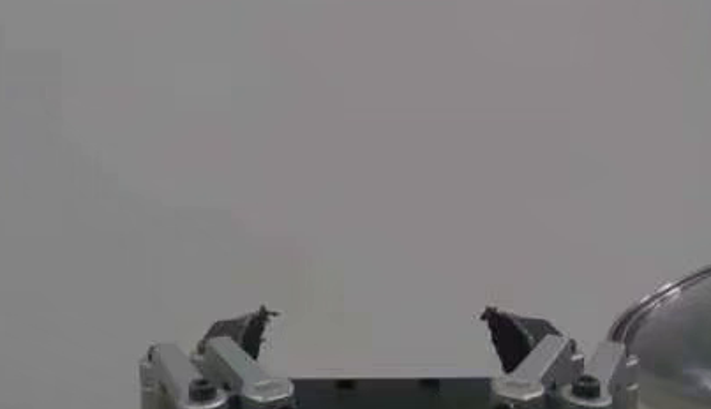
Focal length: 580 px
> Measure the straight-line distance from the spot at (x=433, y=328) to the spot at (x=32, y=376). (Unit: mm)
about 406 mm
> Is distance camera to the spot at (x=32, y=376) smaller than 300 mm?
no
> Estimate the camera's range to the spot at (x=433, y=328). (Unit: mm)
about 593 mm
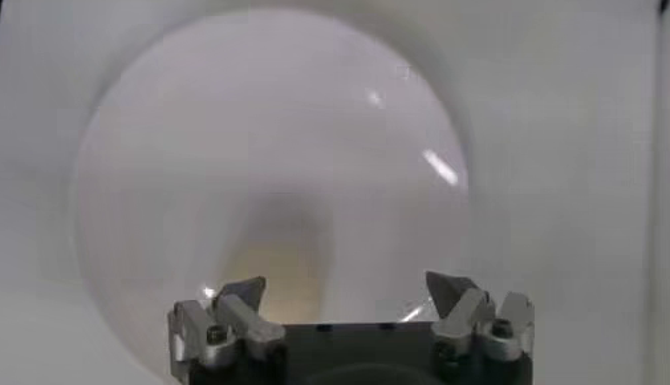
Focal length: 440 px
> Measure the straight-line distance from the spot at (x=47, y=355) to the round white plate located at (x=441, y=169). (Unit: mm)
about 349 mm
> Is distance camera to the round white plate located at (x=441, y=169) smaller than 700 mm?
yes
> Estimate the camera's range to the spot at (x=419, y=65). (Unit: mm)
about 395 mm
